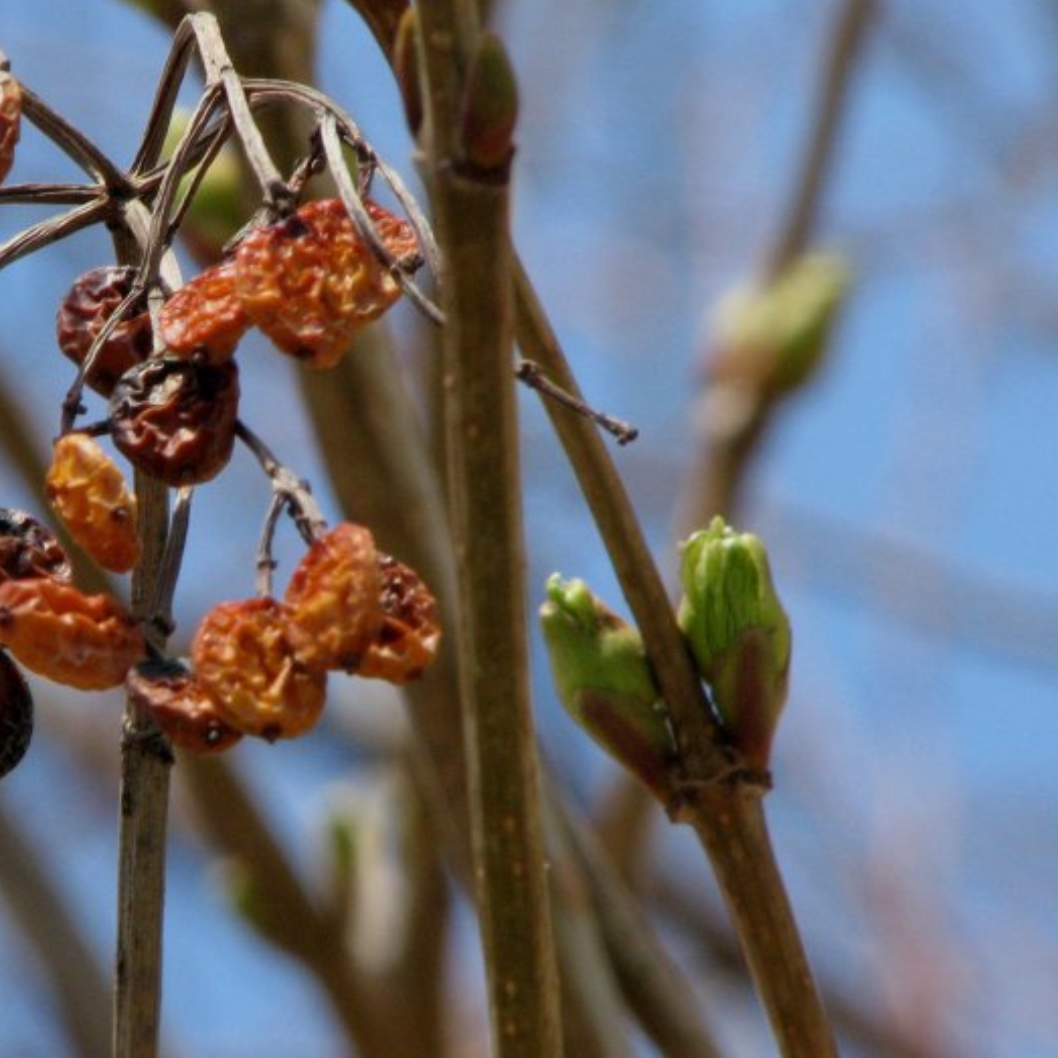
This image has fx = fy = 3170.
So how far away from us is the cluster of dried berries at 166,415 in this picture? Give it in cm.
15.2 centimetres
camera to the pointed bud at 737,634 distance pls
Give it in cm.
16.6 centimetres
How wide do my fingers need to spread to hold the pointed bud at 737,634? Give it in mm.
5 millimetres
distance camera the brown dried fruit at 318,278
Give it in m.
0.155 metres
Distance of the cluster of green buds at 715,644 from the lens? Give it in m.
0.167 metres
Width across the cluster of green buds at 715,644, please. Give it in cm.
1.2 centimetres
